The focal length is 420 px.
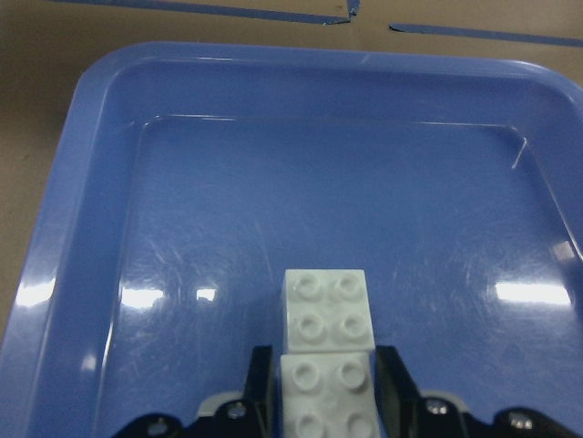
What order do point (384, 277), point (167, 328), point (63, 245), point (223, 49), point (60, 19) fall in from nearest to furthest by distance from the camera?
point (63, 245) → point (167, 328) → point (384, 277) → point (223, 49) → point (60, 19)

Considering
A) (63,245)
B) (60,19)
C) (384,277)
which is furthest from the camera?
(60,19)

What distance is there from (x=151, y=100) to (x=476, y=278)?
0.601 feet

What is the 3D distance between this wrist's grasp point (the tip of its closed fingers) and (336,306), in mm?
25

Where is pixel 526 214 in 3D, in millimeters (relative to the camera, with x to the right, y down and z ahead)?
(122, -2, 221)

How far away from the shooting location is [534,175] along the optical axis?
0.774 ft

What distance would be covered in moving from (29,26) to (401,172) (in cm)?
24.3

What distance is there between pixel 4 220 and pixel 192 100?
0.106 meters

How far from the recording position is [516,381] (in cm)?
17.4

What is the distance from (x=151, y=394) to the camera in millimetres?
158

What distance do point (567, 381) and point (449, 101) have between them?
151mm

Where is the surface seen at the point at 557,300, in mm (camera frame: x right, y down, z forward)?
(123, 38, 196)

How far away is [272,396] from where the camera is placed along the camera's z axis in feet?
0.482

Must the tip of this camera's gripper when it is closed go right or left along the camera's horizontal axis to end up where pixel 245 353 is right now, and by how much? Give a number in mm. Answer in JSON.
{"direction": "left", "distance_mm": 31}

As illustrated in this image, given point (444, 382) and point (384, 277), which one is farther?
point (384, 277)

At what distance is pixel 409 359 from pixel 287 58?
155 mm

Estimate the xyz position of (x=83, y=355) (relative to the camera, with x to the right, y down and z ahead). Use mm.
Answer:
(-75, 48, 150)

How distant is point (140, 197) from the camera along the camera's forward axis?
202 mm

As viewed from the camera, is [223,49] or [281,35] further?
[281,35]

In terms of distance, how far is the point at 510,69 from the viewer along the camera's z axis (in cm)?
23.5

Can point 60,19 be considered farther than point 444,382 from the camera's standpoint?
Yes

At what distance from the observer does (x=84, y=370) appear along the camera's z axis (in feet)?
0.491

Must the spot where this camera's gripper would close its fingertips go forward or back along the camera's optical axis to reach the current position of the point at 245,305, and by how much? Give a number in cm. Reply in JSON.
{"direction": "forward", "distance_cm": 2.0}

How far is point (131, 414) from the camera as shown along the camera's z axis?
0.153 m

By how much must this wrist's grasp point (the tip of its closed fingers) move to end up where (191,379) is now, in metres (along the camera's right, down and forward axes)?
(-0.051, 0.003, 0.002)

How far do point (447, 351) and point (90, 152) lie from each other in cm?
16.9

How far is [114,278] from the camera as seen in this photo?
0.579ft
